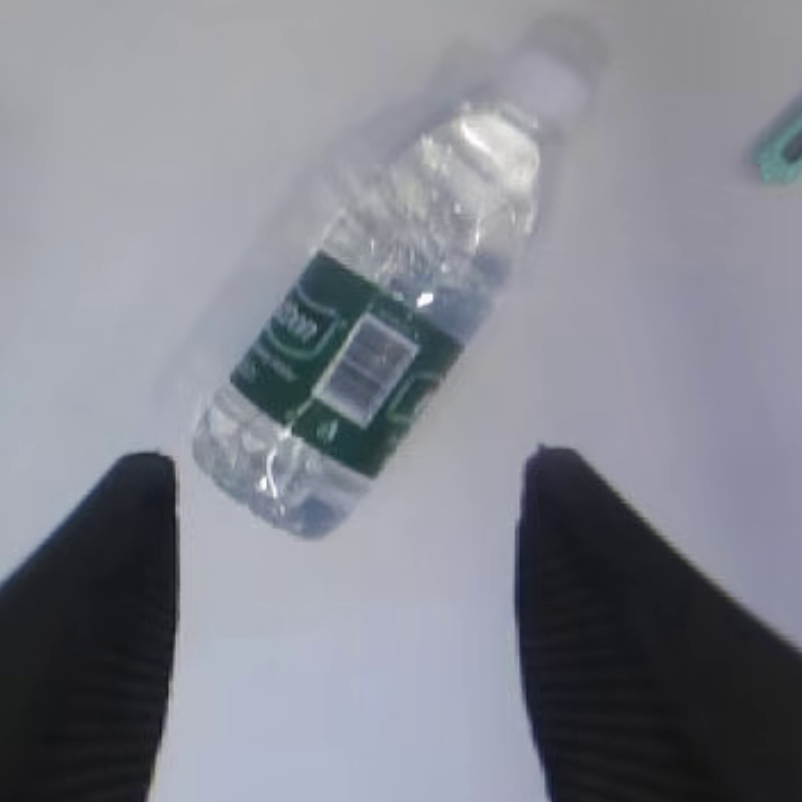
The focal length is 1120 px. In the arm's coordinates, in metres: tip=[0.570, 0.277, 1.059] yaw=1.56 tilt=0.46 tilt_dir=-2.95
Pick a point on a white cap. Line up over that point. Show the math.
White cap: pixel (543, 85)
Spot straight below the gripper: (407, 398)
Error right in the picture ≈ 0.043 m
Error up in the picture ≈ 0.100 m
Picture right, in the arm's axes = (cos(yaw), sin(yaw)) = (cos(1.56), sin(1.56)) = (0.011, 1.000)
Picture up, in the arm's axes = (-sin(yaw), cos(yaw)) = (-1.000, 0.011)
Move = error right × picture right + error up × picture up = 0.043 × (0.011, 1.000) + 0.100 × (-1.000, 0.011) = (-0.100, 0.044) m
Target = tip + move = (0.570, 0.277) + (-0.100, 0.044) = (0.470, 0.321) m
Distance to move = √((-0.100)² + 0.044²) = 0.109 m
Lined up before the move (within 0.02 m)? 0.109 ≥ 0.02, so no
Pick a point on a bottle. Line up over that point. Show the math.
Bottle: pixel (406, 274)
Spot straight below the gripper: (407, 398)
Error right in the picture ≈ 0.000 m
Error up in the picture ≈ 0.039 m
Picture right, in the arm's axes = (cos(yaw), sin(yaw)) = (cos(1.56), sin(1.56)) = (0.011, 1.000)
Picture up, in the arm's axes = (-sin(yaw), cos(yaw)) = (-1.000, 0.011)
Move = error right × picture right + error up × picture up = 0.000 × (0.011, 1.000) + 0.039 × (-1.000, 0.011) = (-0.039, 0.000) m
Target = tip + move = (0.570, 0.277) + (-0.039, 0.000) = (0.531, 0.277) m
Distance to move = √((-0.039)² + 0.000²) = 0.039 m
Lined up before the move (within 0.02 m)? 0.039 ≥ 0.02, so no
